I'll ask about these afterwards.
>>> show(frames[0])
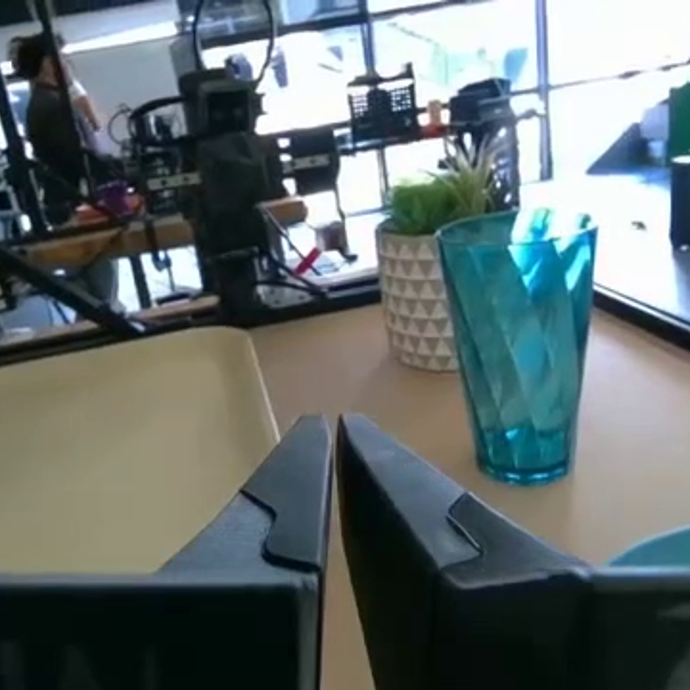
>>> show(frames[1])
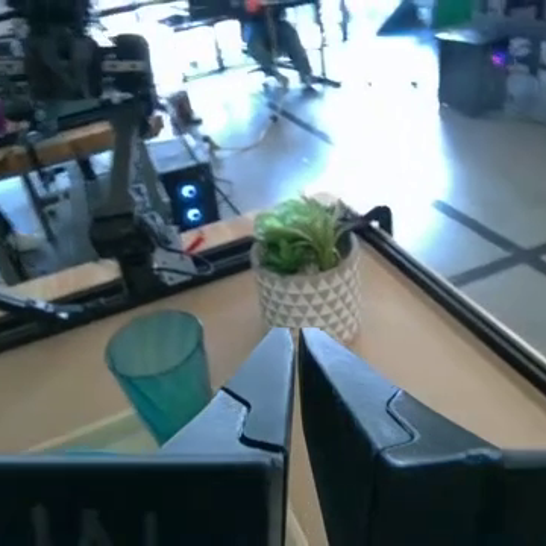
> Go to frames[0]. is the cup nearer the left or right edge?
right
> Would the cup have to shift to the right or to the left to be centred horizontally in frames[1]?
right
